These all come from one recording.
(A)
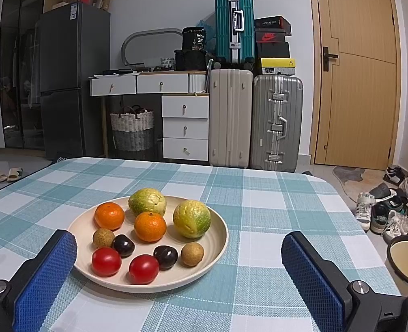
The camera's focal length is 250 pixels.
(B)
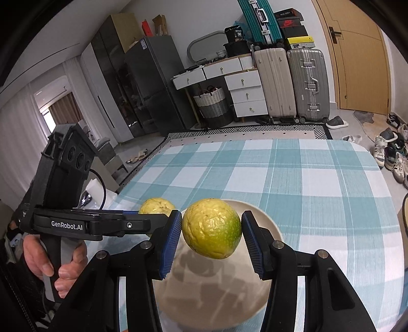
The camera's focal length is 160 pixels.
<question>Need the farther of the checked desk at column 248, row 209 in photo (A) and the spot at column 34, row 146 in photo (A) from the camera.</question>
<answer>the spot at column 34, row 146 in photo (A)</answer>
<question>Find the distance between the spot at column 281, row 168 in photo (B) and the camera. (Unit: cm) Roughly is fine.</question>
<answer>29 centimetres</answer>
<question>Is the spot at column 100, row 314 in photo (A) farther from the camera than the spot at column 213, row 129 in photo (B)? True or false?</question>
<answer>false</answer>
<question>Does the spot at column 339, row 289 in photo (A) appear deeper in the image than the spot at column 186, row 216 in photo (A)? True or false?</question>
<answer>false</answer>
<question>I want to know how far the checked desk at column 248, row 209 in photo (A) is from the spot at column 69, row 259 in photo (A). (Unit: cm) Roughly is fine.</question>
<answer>36 centimetres</answer>
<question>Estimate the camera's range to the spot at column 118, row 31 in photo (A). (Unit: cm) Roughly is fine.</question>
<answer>239 centimetres</answer>
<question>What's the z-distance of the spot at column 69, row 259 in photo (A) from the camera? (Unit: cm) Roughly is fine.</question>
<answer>9 centimetres</answer>
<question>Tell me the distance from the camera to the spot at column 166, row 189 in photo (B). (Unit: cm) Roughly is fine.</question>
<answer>39 centimetres</answer>
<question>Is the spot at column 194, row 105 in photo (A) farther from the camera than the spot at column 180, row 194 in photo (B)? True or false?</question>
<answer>true</answer>
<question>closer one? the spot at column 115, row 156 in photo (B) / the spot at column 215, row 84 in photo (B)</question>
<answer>the spot at column 115, row 156 in photo (B)</answer>
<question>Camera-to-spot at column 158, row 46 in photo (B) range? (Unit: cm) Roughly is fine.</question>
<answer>154 centimetres</answer>
